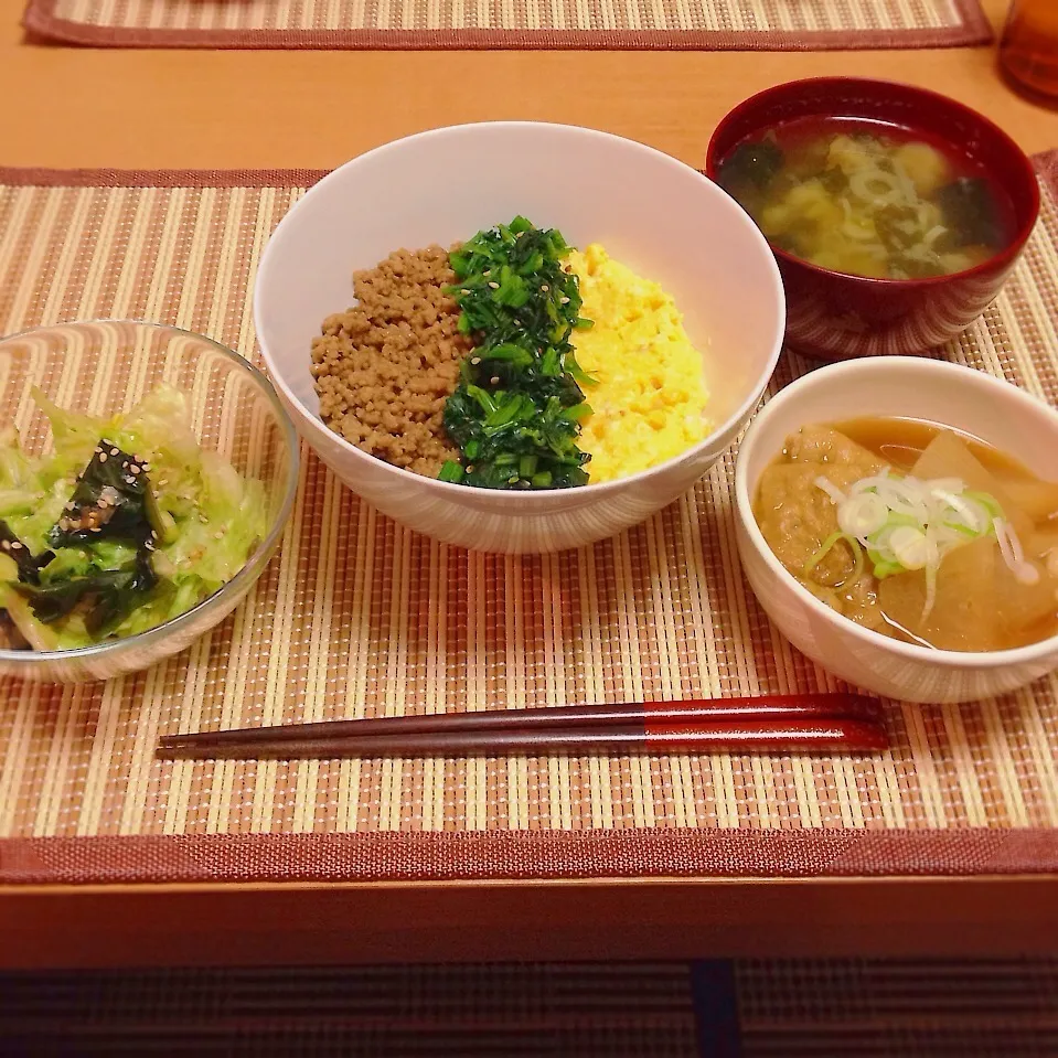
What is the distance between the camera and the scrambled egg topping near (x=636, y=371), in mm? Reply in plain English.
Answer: From the lens, the scrambled egg topping near (x=636, y=371) is about 473 mm away.
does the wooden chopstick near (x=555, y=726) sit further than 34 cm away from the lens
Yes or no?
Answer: yes
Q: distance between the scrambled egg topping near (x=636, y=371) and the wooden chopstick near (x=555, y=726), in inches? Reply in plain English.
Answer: The straight-line distance between the scrambled egg topping near (x=636, y=371) and the wooden chopstick near (x=555, y=726) is 4.9 in.
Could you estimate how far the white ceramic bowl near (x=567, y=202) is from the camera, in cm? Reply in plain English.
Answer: Seen from the camera, the white ceramic bowl near (x=567, y=202) lies at a depth of 50.3 cm.
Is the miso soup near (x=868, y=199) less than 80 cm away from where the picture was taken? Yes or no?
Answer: yes
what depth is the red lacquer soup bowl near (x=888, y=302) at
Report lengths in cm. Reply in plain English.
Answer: The red lacquer soup bowl near (x=888, y=302) sits 46.5 cm from the camera.
